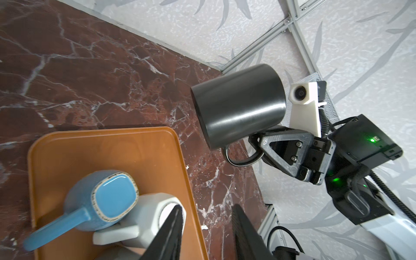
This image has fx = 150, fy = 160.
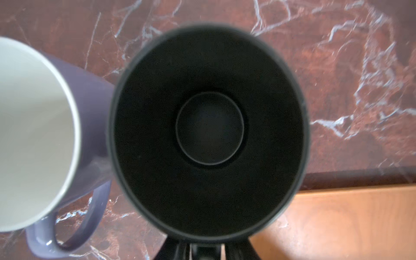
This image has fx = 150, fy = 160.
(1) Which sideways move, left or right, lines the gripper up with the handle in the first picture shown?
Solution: left
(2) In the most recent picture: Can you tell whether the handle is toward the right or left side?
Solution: left
